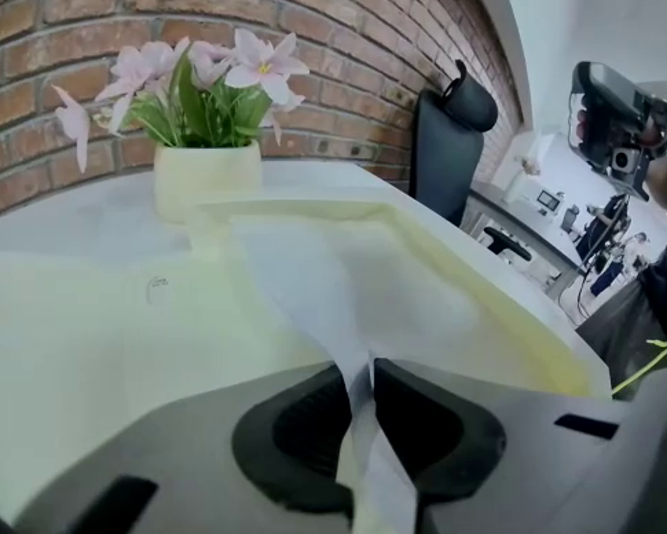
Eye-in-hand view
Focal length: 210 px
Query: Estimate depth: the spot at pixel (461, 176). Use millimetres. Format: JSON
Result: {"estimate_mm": 663}
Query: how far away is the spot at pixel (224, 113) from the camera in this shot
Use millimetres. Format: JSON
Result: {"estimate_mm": 182}
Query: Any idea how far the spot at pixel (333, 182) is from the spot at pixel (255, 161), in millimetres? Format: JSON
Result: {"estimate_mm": 213}
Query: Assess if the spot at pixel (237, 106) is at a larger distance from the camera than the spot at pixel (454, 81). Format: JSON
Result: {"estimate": false}
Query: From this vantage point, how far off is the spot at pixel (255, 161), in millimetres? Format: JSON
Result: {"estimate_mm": 204}
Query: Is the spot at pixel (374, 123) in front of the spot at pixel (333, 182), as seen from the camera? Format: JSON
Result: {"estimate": false}
